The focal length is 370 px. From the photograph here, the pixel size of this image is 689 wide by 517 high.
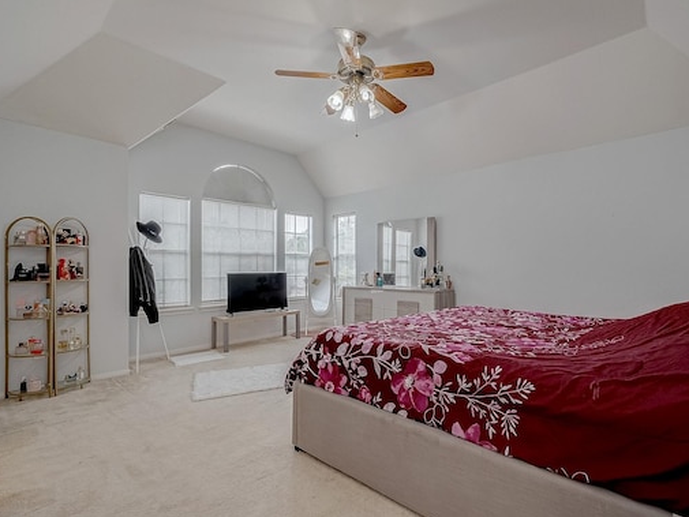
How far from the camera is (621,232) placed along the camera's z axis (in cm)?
369

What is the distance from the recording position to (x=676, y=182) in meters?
3.37

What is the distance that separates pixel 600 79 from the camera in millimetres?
3246

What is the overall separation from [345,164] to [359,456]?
4.85 metres

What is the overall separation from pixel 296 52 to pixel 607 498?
3.61m

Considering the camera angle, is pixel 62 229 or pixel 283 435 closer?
pixel 283 435

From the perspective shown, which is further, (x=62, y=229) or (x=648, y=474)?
(x=62, y=229)

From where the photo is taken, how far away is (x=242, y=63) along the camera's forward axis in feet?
11.5

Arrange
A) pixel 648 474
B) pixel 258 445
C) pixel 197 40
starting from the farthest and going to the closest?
pixel 197 40 → pixel 258 445 → pixel 648 474

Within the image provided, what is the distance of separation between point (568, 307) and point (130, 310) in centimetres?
507

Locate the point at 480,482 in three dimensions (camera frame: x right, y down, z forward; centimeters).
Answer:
(59, 96, 151)

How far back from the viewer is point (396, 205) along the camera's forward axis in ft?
19.6

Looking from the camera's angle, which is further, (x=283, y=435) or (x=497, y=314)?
(x=497, y=314)

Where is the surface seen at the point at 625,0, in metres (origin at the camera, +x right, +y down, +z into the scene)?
(1.93, -1.76, 2.41)

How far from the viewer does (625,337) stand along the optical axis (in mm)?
1864

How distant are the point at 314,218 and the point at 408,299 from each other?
8.53 ft

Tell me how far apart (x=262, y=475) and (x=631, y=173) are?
4350 mm

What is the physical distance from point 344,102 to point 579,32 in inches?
75.3

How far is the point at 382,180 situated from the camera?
6019 mm

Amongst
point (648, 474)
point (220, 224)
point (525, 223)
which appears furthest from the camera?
point (220, 224)

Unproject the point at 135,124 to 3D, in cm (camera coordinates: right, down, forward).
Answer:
(-213, -138, 405)

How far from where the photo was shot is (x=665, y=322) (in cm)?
180

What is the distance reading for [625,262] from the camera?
12.0ft
